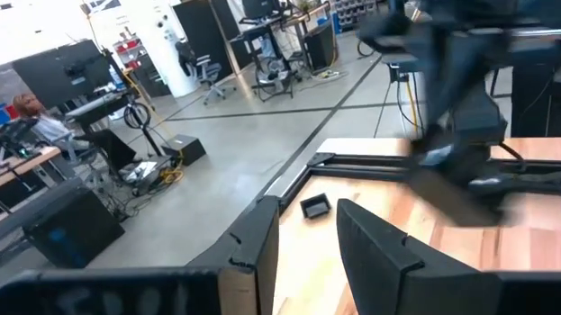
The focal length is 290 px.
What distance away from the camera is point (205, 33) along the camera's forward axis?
4909mm

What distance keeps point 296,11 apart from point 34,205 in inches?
153.58

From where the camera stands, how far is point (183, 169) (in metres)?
3.23

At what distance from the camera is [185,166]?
3286mm

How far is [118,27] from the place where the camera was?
512.6 centimetres

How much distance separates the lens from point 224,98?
5.04 m

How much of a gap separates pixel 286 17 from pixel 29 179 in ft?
11.45

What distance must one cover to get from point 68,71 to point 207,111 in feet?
7.61

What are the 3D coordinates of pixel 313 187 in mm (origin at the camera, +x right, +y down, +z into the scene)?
(83, 75, 722)

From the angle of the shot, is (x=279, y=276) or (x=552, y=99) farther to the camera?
(x=552, y=99)

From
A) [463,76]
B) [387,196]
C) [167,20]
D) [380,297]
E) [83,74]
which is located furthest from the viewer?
[167,20]

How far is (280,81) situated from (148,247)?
2803mm

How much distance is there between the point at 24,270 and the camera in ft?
8.05

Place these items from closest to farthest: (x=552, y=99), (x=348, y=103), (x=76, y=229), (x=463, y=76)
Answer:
(x=463, y=76) < (x=552, y=99) < (x=76, y=229) < (x=348, y=103)

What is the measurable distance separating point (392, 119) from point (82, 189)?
8.770 feet

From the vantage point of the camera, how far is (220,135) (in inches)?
146.06

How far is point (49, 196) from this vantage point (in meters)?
2.31

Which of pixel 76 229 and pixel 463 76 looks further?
pixel 76 229

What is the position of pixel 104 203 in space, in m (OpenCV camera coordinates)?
(-1.629, 0.431, 2.700)

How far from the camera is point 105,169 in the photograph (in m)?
3.49

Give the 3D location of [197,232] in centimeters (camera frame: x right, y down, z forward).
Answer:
(-62.4, 56.8, 219.8)

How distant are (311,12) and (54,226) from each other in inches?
162.95

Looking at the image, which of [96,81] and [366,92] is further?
[366,92]
